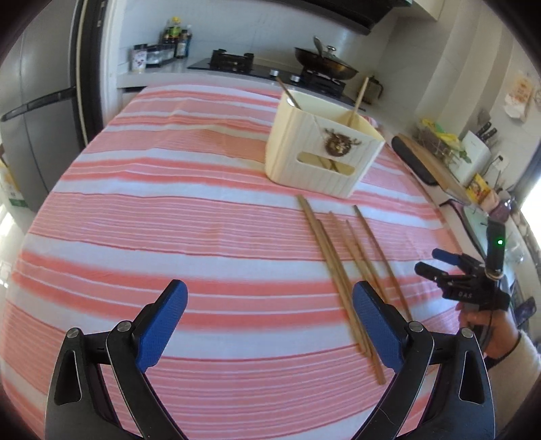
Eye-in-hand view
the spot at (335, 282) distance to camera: 9.2 in
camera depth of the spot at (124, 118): 14.1 in
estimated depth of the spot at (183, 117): 15.6 in
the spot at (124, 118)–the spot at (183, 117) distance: 6.1 in
